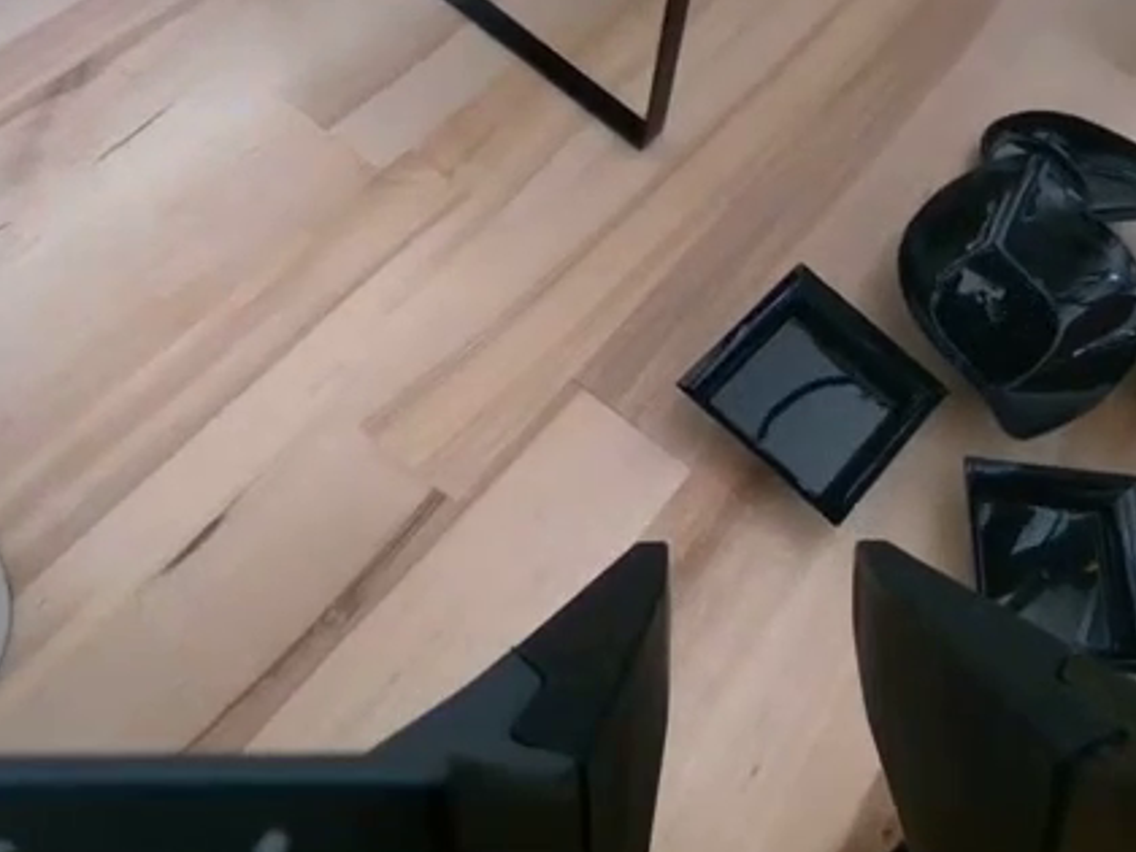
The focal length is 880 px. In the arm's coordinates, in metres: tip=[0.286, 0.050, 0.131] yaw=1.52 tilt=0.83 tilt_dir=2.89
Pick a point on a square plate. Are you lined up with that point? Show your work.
Square plate: at (810, 393)
Going straight down, the gripper lands at: (615, 735)
Error right in the image ≈ 0.055 m
Error up in the image ≈ 0.101 m
Image right, in the arm's axes = (cos(yaw), sin(yaw)) = (cos(1.52), sin(1.52)) = (0.051, 0.999)
Image up, in the arm's axes = (-sin(yaw), cos(yaw)) = (-0.999, 0.051)
Move = error right × image right + error up × image up = 0.055 × (0.051, 0.999) + 0.101 × (-0.999, 0.051) = (-0.098, 0.060) m
Goal = tip + move = (0.286, 0.050) + (-0.098, 0.060) = (0.188, 0.110) m
Distance to move = √((-0.098)² + 0.060²) = 0.115 m
Lined up (within 0.02 m)? 0.115 ≥ 0.02, so no
